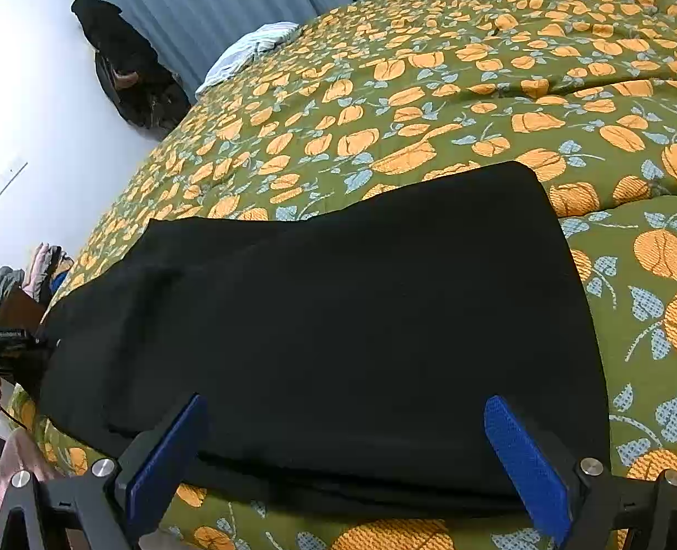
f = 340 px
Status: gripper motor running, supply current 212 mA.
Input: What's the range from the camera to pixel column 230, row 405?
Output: The camera is 159 millimeters from pixel column 230, row 405.
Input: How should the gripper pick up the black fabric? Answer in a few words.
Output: Pinch an edge and lift gently.
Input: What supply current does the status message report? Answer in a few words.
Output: 212 mA
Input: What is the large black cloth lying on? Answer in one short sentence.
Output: The black cloth is on a green bedspread with an orange and blue plant pattern.
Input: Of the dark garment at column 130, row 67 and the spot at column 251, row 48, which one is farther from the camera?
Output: The dark garment sits farther back.
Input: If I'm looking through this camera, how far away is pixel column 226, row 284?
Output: Estimated at 221 millimeters.
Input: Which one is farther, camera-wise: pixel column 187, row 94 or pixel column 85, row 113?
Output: Pixel column 187, row 94 is more distant.
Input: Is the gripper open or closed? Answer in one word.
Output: Open
